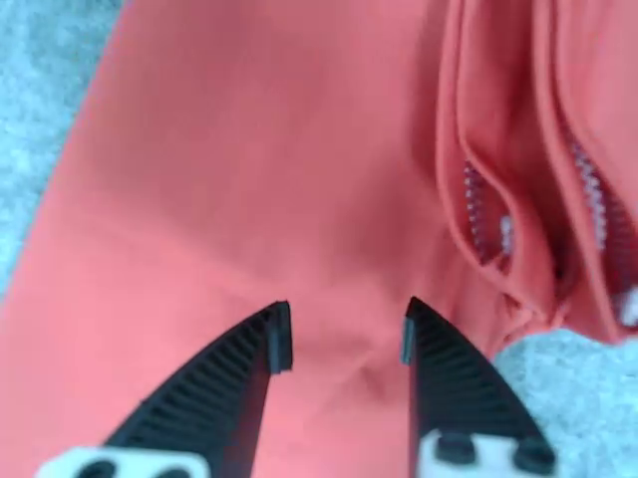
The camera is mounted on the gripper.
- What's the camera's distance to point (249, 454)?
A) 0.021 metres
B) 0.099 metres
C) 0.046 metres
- B)
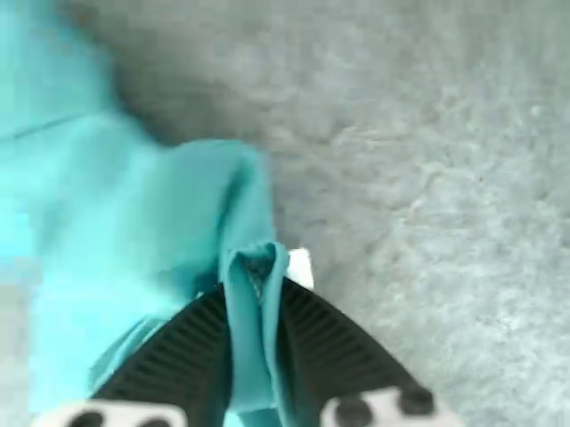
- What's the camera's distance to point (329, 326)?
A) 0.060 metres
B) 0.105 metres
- B)
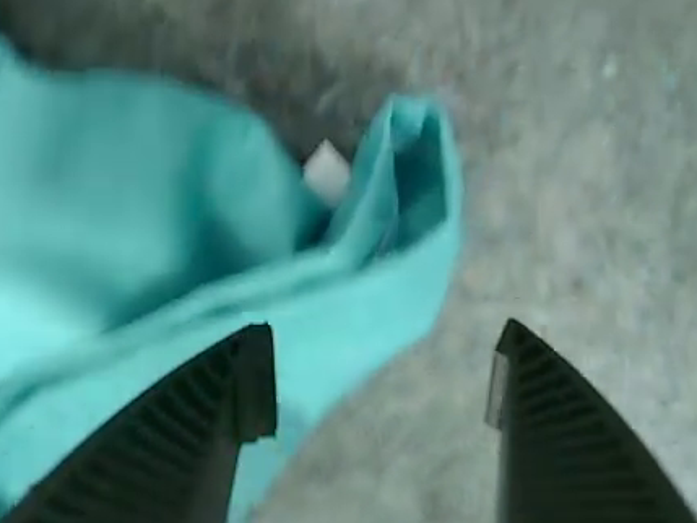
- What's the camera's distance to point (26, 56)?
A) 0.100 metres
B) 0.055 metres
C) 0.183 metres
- C)
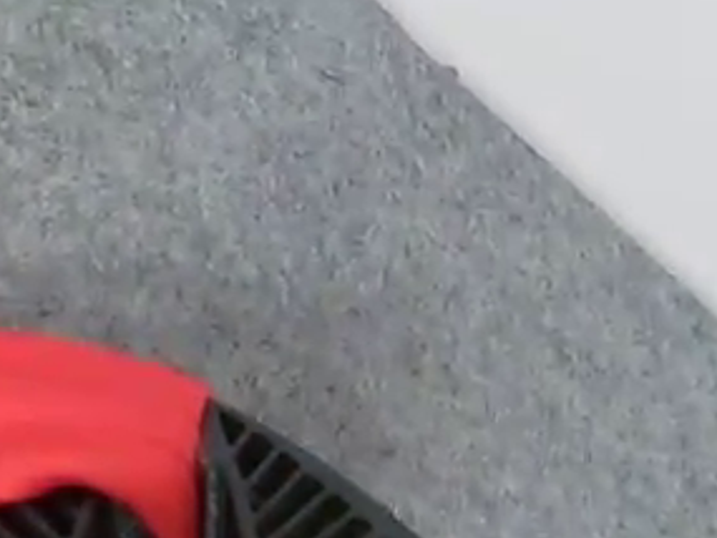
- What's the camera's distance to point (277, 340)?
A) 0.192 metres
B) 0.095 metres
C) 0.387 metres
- C)
